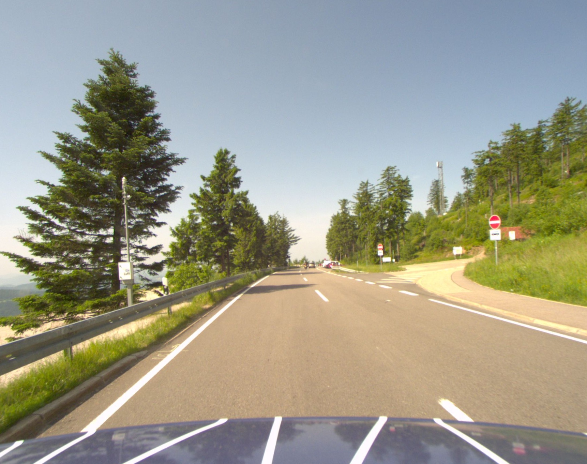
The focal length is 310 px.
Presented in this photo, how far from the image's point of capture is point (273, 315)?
9190 mm

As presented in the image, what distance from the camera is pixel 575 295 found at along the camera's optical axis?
348 inches

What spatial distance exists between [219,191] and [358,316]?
2860 centimetres

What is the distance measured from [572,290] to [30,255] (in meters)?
18.2

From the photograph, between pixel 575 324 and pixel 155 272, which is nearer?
pixel 575 324

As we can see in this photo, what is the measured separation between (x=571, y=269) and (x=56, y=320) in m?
18.8

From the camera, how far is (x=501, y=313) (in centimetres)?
847

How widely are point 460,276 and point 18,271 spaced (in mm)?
23191

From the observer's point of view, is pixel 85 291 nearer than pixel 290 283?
Yes

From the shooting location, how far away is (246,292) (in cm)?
1619

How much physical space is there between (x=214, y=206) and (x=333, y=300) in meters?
24.4

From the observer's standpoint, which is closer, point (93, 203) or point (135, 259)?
point (93, 203)

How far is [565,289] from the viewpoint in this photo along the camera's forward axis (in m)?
9.02

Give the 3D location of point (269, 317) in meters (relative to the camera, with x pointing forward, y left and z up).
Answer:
(8.88, 0.73, -2.51)

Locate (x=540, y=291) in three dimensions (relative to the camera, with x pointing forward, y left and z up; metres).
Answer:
(9.96, -7.68, -1.90)

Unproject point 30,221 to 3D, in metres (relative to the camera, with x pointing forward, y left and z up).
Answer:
(11.76, 10.38, 0.39)

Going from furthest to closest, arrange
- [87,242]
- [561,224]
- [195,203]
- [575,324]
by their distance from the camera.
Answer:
[195,203] → [561,224] → [87,242] → [575,324]

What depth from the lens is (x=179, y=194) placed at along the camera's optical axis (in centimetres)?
1588

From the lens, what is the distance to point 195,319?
874 cm

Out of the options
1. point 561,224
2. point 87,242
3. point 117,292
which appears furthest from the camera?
point 561,224

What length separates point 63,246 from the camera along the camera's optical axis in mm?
12101

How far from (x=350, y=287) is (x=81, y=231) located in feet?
43.3

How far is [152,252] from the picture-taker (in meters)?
15.2
